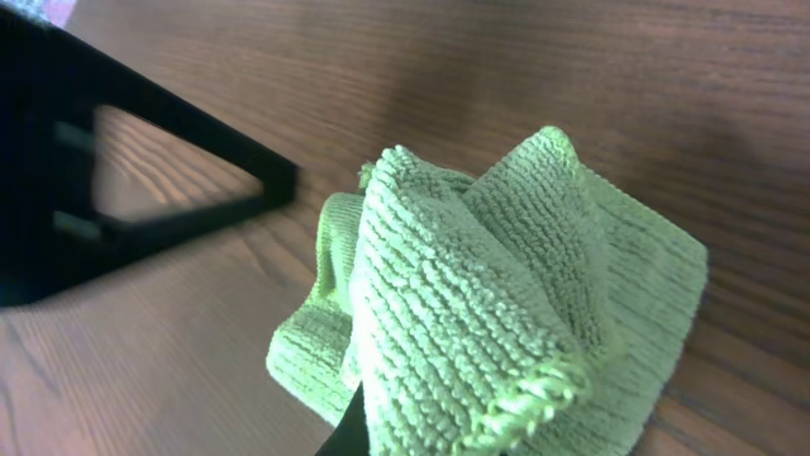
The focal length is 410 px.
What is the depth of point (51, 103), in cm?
9.2
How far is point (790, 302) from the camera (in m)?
0.131
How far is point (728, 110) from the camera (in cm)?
15.3
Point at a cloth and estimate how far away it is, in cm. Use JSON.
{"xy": [504, 298], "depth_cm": 7.3}
